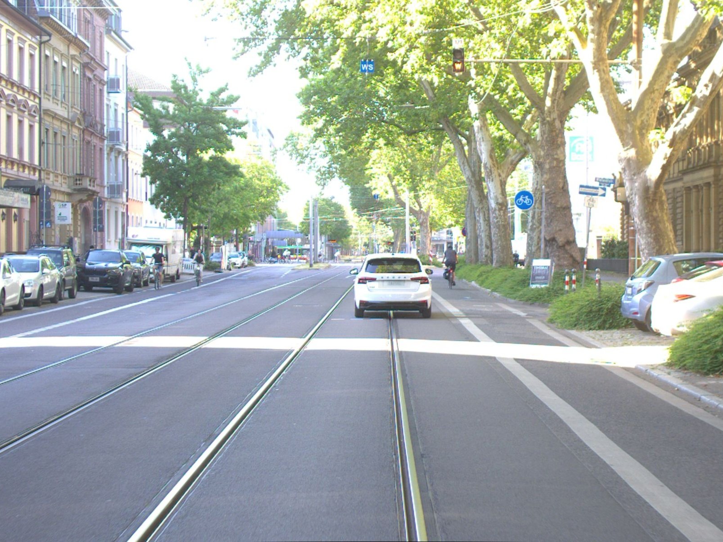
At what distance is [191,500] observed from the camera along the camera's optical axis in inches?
380

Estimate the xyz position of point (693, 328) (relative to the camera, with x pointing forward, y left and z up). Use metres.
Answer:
(23.05, -4.95, -0.84)

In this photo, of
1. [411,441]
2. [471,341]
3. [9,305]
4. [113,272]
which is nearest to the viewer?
[411,441]

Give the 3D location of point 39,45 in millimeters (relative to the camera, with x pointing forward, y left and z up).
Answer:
(74055, 15364, 10701)

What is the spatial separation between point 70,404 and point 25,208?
57.6m

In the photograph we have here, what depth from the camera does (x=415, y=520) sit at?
8.78m

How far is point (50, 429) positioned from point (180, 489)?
3.64m

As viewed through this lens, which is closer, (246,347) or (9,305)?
(246,347)

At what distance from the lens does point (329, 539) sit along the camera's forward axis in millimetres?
8180

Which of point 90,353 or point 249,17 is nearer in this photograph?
point 90,353

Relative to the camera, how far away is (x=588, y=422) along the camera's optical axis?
46.5 feet

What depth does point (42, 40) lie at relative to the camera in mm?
74297

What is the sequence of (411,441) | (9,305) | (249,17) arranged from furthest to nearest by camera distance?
(249,17) > (9,305) > (411,441)

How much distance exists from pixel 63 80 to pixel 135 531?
2878 inches

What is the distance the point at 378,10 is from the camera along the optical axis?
50.3m

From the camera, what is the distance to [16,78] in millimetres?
68780

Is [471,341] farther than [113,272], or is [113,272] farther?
[113,272]

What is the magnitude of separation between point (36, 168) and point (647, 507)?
218 feet

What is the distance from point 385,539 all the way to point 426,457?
11.2 ft

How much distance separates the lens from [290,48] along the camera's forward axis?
166 ft

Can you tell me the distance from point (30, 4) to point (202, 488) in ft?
215

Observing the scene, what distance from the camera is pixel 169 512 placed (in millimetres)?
8970

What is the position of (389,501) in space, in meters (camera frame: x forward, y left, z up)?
(9.29, -0.17, -1.37)
